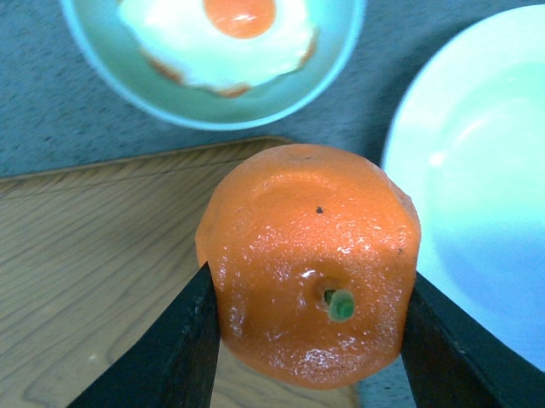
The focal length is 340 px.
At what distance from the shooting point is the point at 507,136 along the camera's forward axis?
0.22 metres

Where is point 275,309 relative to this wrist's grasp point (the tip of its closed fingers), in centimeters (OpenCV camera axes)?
(-0.9, 0.7, -1.7)

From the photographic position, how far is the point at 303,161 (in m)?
0.09

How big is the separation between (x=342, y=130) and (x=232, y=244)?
0.491 ft

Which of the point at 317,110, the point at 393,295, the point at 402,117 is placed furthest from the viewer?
the point at 317,110

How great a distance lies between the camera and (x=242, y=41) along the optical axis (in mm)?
179

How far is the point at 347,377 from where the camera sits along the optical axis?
0.283 feet

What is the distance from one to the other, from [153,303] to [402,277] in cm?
15.2

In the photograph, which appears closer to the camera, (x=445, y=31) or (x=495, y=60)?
(x=495, y=60)

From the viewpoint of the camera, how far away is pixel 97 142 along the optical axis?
0.20 meters

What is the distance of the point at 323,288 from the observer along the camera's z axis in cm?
8.4

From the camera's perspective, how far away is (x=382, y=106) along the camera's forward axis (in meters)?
0.21

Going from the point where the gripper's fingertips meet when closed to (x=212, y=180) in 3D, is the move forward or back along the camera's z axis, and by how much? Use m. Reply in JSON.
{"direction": "forward", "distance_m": 0.091}

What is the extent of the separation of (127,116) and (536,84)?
0.818 feet

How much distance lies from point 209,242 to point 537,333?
233 millimetres

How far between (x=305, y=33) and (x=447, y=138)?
10.6 cm

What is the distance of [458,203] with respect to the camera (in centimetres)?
21.5

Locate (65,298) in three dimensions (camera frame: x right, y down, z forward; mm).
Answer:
(-114, 50, 187)

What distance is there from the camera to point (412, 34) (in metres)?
0.22

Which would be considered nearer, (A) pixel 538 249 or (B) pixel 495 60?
(B) pixel 495 60

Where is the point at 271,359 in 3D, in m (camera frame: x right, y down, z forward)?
(0.000, 0.039, 0.086)

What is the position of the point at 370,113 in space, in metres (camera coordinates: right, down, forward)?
(0.062, -0.060, 0.213)

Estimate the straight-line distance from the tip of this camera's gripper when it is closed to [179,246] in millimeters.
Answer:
112

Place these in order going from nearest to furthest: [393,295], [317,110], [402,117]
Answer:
[393,295], [402,117], [317,110]

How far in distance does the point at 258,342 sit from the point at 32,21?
0.22m

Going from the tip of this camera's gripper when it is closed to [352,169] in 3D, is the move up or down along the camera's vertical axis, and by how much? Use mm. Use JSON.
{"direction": "up", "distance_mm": 29}

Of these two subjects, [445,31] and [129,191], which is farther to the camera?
[445,31]
